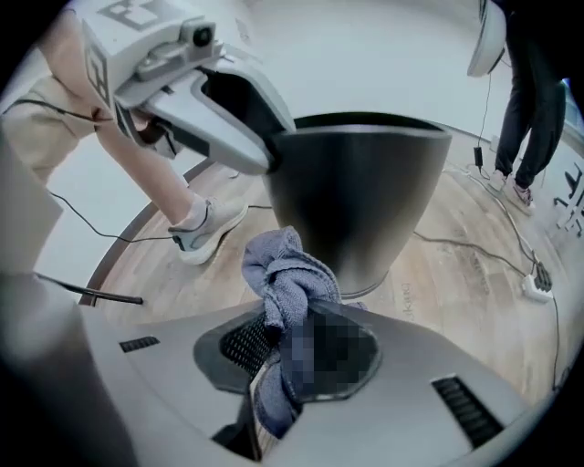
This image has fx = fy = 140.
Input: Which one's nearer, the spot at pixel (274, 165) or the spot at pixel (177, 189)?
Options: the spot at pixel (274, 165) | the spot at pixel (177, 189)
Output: the spot at pixel (274, 165)
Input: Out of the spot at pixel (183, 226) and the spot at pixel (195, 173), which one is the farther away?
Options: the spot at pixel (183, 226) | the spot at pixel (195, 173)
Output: the spot at pixel (195, 173)
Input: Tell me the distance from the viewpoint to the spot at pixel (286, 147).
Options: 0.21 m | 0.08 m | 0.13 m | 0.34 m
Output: 0.08 m
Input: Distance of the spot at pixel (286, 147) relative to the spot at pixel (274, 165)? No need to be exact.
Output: 0.02 m.
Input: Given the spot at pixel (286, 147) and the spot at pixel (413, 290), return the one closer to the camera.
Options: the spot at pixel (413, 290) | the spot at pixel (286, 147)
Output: the spot at pixel (286, 147)
